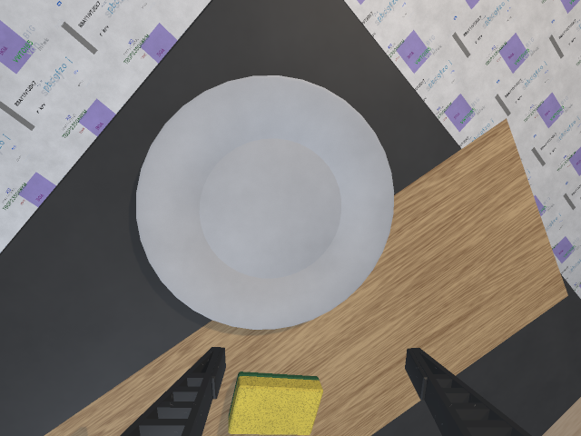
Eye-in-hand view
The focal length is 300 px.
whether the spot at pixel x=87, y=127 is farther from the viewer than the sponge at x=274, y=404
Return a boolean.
True
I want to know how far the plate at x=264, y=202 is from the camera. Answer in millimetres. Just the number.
319
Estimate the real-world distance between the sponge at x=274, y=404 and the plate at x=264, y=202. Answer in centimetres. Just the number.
24.2
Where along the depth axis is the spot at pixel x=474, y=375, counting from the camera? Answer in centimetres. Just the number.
44.7
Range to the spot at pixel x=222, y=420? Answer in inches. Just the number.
15.0
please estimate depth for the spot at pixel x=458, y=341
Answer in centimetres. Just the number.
42.5
